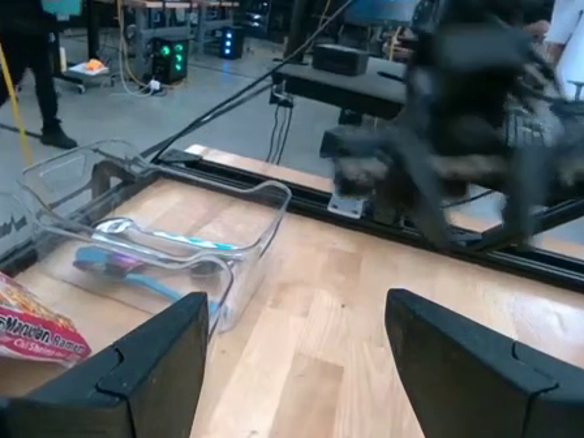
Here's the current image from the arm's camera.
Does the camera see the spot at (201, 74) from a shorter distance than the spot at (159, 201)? No.
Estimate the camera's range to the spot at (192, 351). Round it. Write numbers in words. Nine centimetres.
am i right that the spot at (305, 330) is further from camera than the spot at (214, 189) No.
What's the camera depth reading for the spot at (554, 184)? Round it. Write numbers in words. Thirty-one centimetres.
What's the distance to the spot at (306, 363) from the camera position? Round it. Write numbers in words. Forty centimetres.
